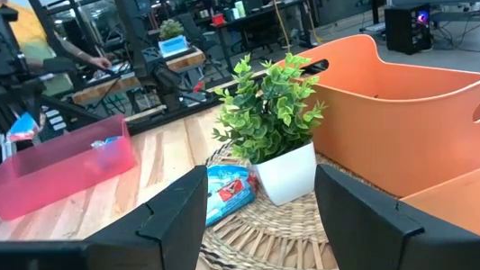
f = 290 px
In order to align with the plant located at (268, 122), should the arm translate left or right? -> right
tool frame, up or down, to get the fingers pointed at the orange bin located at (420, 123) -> down
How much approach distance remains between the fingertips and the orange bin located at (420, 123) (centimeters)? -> 12.6
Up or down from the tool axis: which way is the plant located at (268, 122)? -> down
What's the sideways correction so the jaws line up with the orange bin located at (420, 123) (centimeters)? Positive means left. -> -13.4
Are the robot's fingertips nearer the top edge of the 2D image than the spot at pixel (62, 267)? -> yes
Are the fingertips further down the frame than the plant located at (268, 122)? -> yes
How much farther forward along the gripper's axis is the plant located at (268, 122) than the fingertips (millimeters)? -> 178
